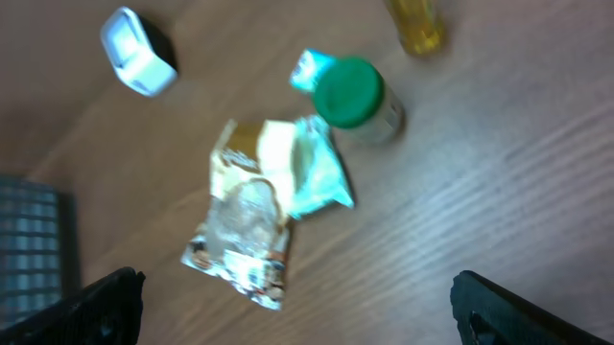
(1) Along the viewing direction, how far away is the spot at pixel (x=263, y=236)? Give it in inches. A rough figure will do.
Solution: approx. 14 in
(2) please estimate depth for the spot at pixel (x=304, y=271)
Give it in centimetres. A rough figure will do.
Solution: approx. 37 cm
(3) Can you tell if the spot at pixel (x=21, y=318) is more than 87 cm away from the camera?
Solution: no
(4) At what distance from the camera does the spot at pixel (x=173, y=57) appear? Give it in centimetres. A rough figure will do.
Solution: approx. 58 cm
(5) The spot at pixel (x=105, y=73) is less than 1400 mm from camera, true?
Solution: yes
